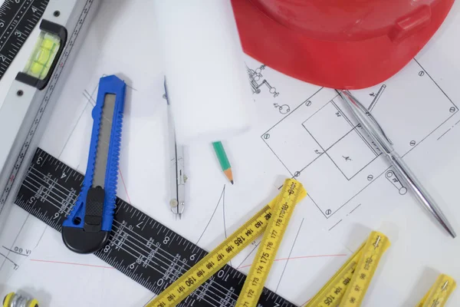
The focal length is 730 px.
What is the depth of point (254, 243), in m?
0.585
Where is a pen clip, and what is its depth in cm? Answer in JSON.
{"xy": [363, 111], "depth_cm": 58.4}
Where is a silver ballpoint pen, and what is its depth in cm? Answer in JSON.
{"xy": [394, 159], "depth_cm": 57.4}
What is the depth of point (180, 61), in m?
0.529
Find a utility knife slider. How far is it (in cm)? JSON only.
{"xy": [99, 173], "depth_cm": 58.6}
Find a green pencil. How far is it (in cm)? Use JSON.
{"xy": [223, 160], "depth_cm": 58.4}
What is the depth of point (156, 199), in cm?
59.2
